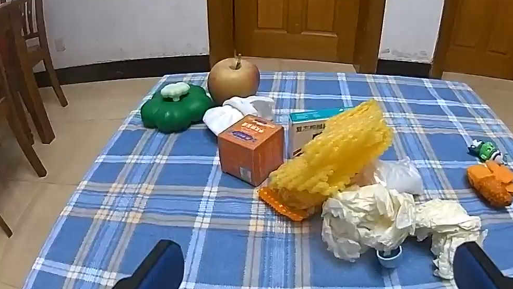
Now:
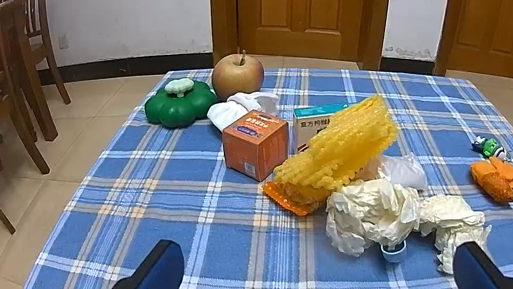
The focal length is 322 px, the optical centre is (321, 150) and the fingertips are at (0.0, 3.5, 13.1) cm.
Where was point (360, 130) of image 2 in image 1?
[355, 136]
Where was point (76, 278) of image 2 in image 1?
[72, 283]
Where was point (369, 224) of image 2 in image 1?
[364, 230]
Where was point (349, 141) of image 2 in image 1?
[344, 147]
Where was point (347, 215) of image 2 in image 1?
[343, 220]
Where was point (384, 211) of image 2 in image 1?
[380, 217]
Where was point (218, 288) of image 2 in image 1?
out of view
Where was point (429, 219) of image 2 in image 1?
[425, 224]
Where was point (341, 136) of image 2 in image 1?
[335, 142]
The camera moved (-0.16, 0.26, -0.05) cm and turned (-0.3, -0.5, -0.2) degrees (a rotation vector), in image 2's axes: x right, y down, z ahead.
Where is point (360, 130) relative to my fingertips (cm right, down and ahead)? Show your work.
Match in image 1: (355, 136)
Lens distortion: small
With the camera's turn undone = (355, 136) rotated by (0.3, 0.5, 0.2) degrees = (358, 134)
Parallax in y = 134 − 130 = 4 px, too small to triangulate
Depth ≈ 22.1 cm
Right of the camera = (x − centre x) × depth / focal length = (360 − 321) × 22.1 / 322 = 2.7 cm
Down from the camera = (y − centre y) × depth / focal length = (130 − 150) × 22.1 / 322 = -1.4 cm
From the fingertips = (right, down, depth) − fingertips = (2.7, -1.4, 22.1) − (0.0, 3.5, 13.1) = (2.7, -4.9, 9.0) cm
Would closing now pinch that exact spot? no
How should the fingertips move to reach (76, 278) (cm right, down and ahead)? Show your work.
Match in image 1: (72, 283)
Lens distortion: too large to triangulate
Depth ≈ 18.4 cm
Right of the camera ≈ -19.4 cm
Down from the camera ≈ 10.1 cm
From the fingertips = (right, down, depth) − fingertips = (-19.4, 10.1, 18.4) − (0.0, 3.5, 13.1) = (-19.4, 6.6, 5.3) cm
Would closing now pinch that exact spot? no
